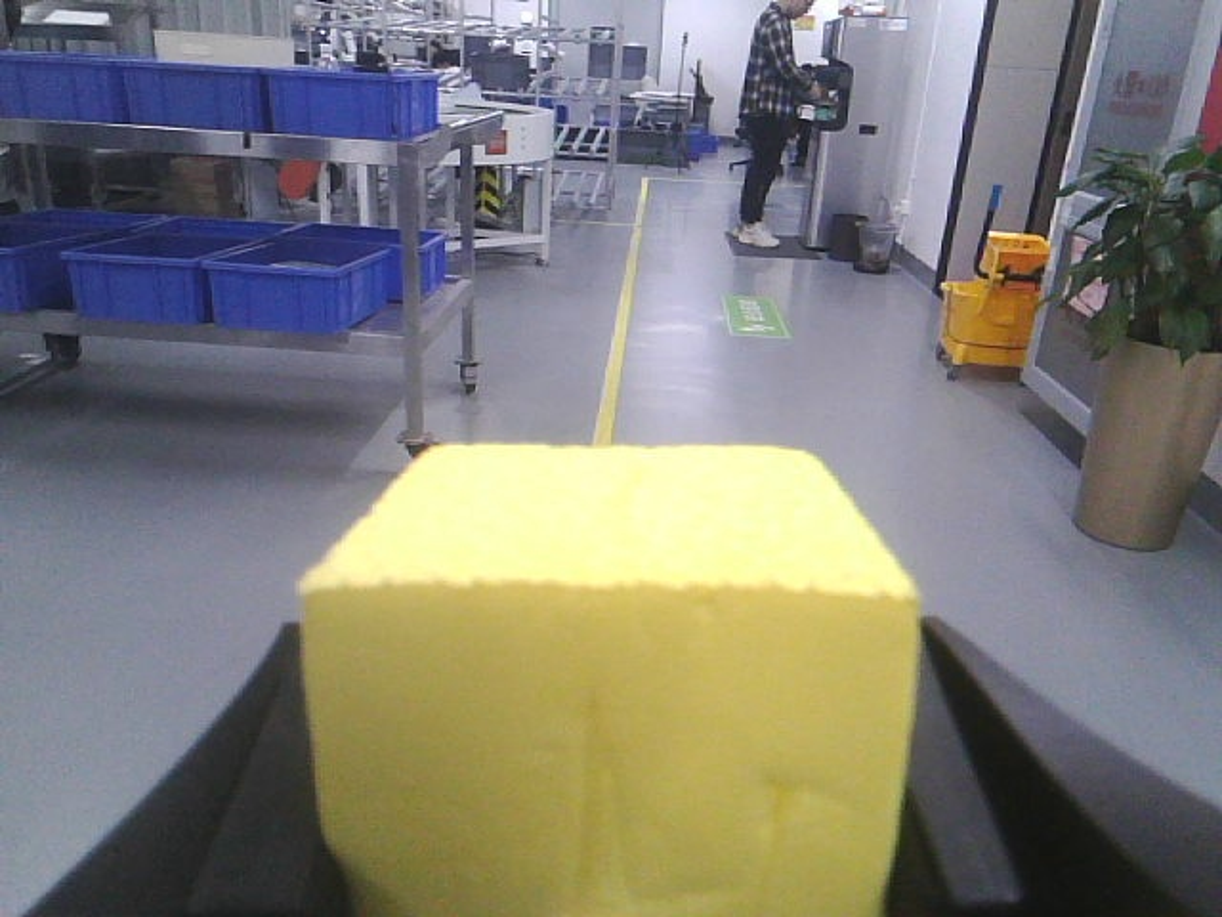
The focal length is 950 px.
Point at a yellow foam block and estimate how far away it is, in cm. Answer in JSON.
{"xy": [611, 652], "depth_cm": 7.5}
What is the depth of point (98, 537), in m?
2.133
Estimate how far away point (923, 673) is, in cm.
10.1
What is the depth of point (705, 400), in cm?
320.1
